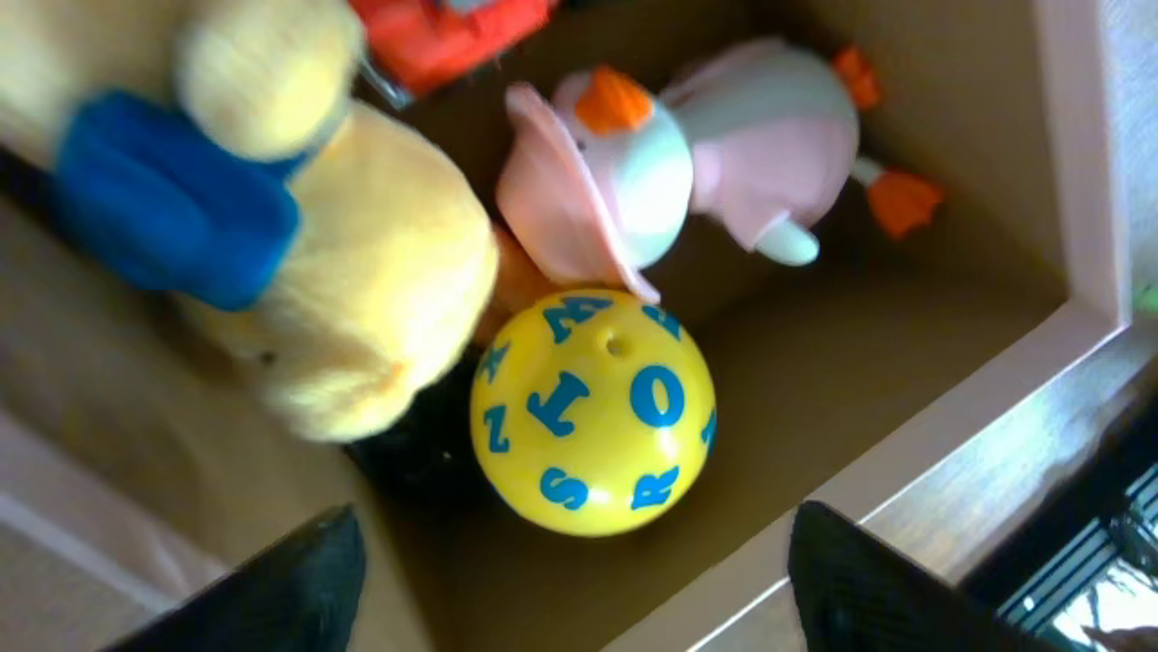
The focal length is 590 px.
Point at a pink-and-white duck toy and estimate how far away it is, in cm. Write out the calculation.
Location: (733, 147)
Endpoints: (502, 210), (858, 137)
Size in pixels = √((858 - 502)² + (210 - 137)²) = 363 px
Real size ≈ 10.2 cm
Distance = focal length × real size / size in pixels = 590 × 10.2 / 363 = 16.6 cm
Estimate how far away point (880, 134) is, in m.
0.173
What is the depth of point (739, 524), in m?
0.151
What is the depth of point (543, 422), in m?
0.135
